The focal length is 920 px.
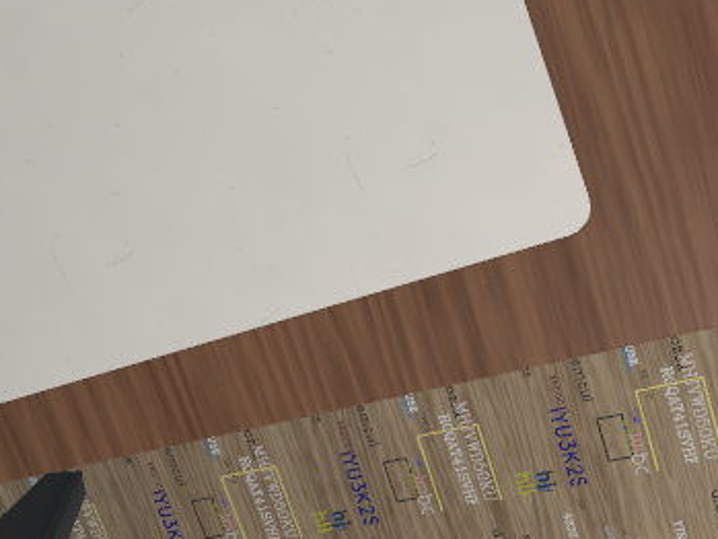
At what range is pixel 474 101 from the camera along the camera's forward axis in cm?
40.3

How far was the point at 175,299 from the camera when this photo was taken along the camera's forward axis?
0.464m

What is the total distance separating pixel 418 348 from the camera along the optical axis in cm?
45.1

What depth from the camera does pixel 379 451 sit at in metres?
1.439

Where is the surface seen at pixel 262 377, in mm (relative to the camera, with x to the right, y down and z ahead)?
(-49, 54, 473)

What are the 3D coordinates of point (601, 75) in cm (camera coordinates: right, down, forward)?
(10.6, -8.4, 39.1)

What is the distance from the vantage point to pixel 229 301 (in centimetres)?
45.9

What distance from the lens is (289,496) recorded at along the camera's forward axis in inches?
58.95

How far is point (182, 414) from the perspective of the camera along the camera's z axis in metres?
0.489

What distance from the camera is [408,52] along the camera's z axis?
0.401m

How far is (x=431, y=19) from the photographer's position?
1.294 feet
